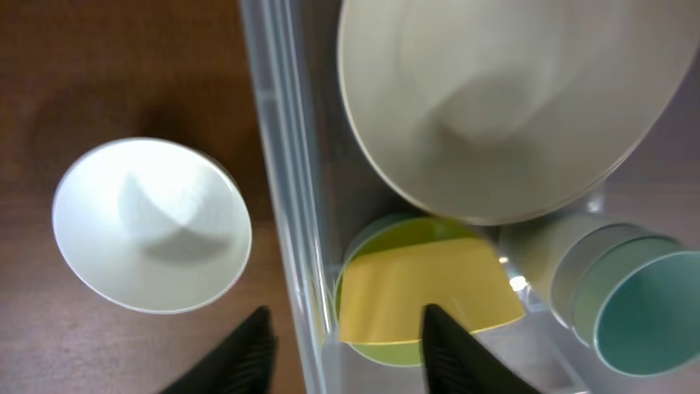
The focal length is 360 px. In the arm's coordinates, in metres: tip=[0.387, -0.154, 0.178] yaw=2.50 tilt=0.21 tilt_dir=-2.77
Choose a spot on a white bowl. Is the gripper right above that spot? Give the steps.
White bowl: pixel (506, 92)
Where the gripper would land: (323, 175)
Error right in the image ≈ 0.128 m
Error up in the image ≈ 0.063 m
Image right, in the arm's axes = (cos(yaw), sin(yaw)) = (cos(2.50), sin(2.50)) = (-0.801, 0.598)
Image up, in the arm's axes = (-sin(yaw), cos(yaw)) = (-0.598, -0.801)
Move = error right × image right + error up × image up = 0.128 × (-0.801, 0.598) + 0.063 × (-0.598, -0.801) = (-0.140, 0.026) m
Goal = tip + move = (0.387, -0.154) + (-0.140, 0.026) = (0.247, -0.128) m
Length of the move = √((-0.140)² + 0.026²) = 0.142 m
Lined up (within 0.02 m)? 0.142 ≥ 0.02, so no
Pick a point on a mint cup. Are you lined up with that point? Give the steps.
Mint cup: pixel (636, 305)
Where the gripper would land: (323, 175)
Error right in the image ≈ 0.193 m
Error up in the image ≈ -0.067 m
Image right, in the arm's axes = (cos(yaw), sin(yaw)) = (cos(2.50), sin(2.50)) = (-0.801, 0.598)
Image up, in the arm's axes = (-sin(yaw), cos(yaw)) = (-0.598, -0.801)
Move = error right × image right + error up × image up = 0.193 × (-0.801, 0.598) + (-0.067) × (-0.598, -0.801) = (-0.115, 0.169) m
Goal = tip + move = (0.387, -0.154) + (-0.115, 0.169) = (0.272, 0.015) m
Length of the move = √((-0.115)² + 0.169²) = 0.204 m
Lined up (within 0.02 m)? 0.204 ≥ 0.02, so no
